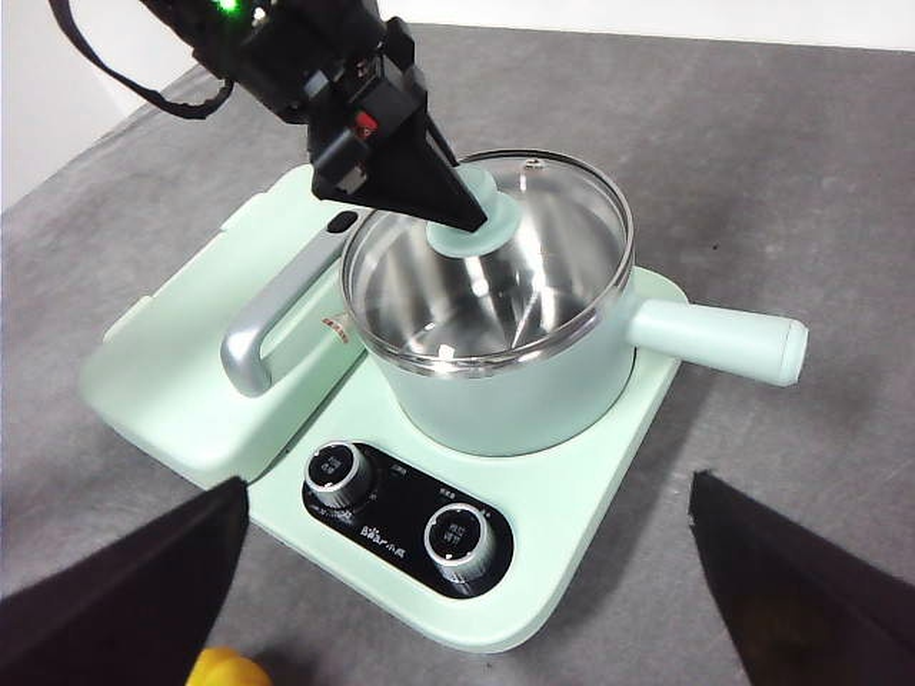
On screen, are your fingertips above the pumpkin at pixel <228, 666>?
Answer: Yes.
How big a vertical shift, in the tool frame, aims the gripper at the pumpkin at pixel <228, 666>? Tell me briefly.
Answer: Just 20.5 cm down.
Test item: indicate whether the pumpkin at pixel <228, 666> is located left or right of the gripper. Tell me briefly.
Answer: Left, as far as I can tell.
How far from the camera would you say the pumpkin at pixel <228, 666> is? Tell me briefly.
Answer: The camera is 33.3 cm from the pumpkin at pixel <228, 666>.
